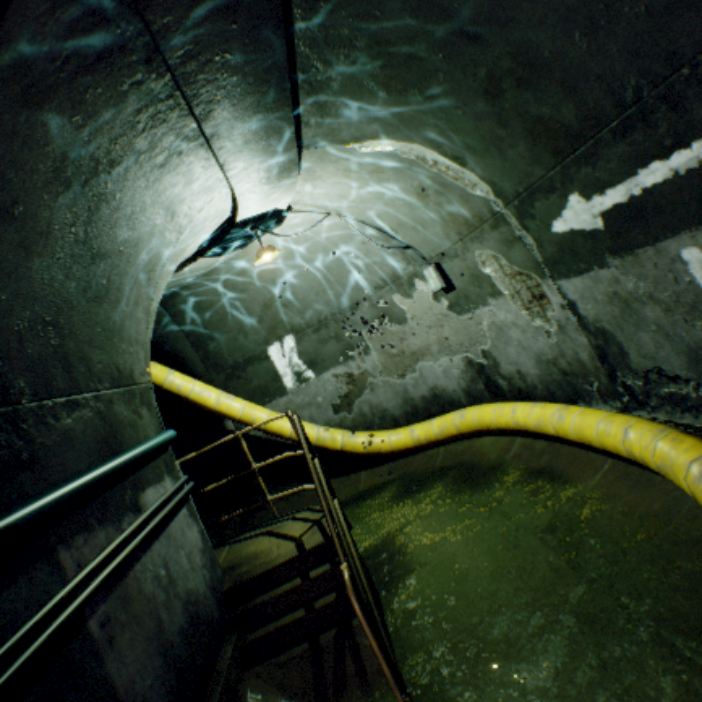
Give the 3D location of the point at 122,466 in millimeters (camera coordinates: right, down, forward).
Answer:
(-1813, 893, 4005)

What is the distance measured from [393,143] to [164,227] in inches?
104

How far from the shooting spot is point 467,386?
8.78 m

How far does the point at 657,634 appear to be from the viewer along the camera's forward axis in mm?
3816

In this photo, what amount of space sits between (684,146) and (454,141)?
2246 millimetres

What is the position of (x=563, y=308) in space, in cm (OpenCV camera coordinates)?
(229, -50, 596)

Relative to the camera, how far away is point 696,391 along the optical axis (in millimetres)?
4643

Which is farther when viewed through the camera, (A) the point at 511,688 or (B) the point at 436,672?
(B) the point at 436,672

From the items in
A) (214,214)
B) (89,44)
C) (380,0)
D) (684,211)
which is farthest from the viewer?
(214,214)

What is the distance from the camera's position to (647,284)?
175 inches

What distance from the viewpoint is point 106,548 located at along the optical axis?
134 inches

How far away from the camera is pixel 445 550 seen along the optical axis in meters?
6.45

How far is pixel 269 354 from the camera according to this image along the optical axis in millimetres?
10175

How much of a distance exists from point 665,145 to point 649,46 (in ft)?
2.22

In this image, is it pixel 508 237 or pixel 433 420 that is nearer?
pixel 508 237

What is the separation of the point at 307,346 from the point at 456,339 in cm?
297

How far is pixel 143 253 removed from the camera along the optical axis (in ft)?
16.0

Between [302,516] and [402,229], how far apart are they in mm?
4267

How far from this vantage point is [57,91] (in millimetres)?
2627

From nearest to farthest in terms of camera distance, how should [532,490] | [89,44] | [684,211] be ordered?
[89,44] → [684,211] → [532,490]

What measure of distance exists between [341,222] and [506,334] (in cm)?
296

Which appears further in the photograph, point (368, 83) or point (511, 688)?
point (368, 83)

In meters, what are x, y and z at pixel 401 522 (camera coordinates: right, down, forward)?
(0.67, 2.44, 7.87)
